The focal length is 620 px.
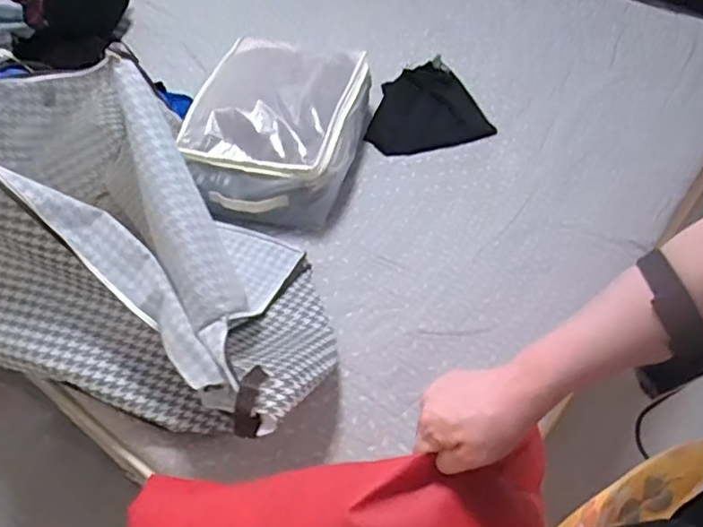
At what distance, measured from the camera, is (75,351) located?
993 mm

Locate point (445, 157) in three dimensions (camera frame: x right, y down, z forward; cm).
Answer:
(21.4, -24.3, 140.4)

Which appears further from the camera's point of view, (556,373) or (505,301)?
(505,301)

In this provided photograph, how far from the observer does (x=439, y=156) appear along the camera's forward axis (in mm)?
1410

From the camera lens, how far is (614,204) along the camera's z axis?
130.2 centimetres

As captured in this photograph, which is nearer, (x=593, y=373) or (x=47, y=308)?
(x=593, y=373)

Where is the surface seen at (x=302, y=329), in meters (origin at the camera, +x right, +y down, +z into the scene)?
(-0.085, 0.114, 1.070)

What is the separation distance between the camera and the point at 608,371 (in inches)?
17.91

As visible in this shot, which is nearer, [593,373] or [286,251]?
[593,373]

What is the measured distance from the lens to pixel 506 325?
3.699 ft

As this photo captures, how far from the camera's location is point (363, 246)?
1268 millimetres

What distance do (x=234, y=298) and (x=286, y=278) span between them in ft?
0.840

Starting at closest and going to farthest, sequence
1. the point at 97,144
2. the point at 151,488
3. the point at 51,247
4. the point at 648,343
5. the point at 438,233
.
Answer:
1. the point at 648,343
2. the point at 151,488
3. the point at 51,247
4. the point at 97,144
5. the point at 438,233

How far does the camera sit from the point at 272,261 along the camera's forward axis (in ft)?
3.901

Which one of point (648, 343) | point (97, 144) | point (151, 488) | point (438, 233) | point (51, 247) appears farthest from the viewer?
point (438, 233)

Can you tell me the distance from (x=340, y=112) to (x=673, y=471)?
965 mm

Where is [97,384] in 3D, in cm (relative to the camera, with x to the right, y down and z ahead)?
(-40.3, 19.1, 98.4)

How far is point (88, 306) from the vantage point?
103.8cm

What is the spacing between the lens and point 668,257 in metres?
0.437

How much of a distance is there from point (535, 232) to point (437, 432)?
876mm

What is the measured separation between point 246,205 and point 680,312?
94.4 cm

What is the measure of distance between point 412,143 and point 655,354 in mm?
1084

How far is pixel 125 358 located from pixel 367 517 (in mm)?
675
